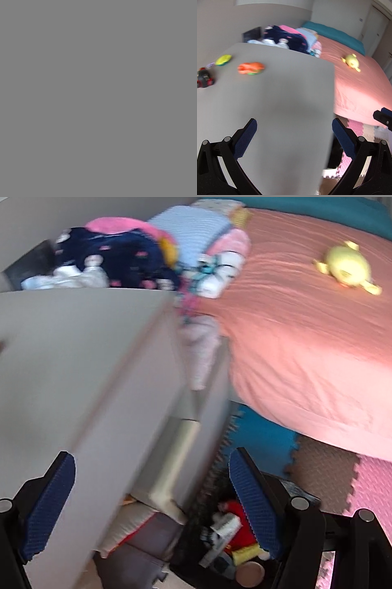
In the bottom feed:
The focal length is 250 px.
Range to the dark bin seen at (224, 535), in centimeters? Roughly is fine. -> 68 cm.
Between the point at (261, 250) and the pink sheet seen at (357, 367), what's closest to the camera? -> The pink sheet seen at (357, 367).
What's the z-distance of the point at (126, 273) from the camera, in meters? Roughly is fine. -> 0.49 m.
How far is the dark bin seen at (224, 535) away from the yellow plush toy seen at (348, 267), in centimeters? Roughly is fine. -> 97 cm.
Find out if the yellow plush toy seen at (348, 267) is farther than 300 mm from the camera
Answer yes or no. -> Yes.
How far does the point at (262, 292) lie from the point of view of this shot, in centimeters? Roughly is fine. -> 74 cm.
